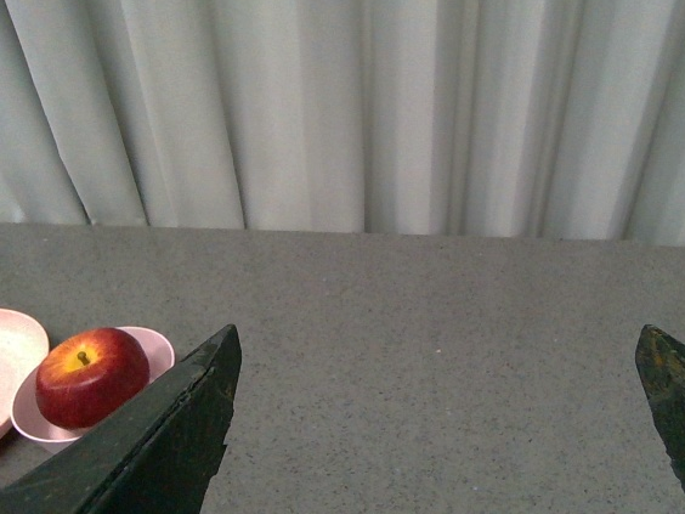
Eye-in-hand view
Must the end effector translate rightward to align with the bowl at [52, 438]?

no

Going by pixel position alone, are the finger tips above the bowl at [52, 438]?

yes

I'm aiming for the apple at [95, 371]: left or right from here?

left

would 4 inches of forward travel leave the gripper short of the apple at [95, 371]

yes

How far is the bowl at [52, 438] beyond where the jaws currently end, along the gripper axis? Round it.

about 7 inches

